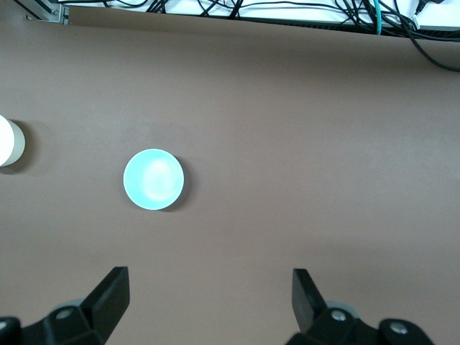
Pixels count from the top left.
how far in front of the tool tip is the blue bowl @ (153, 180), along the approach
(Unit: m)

Around 0.421 m forward.

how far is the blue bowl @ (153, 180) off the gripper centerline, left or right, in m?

For the blue bowl @ (153, 180): 0.149 m left.

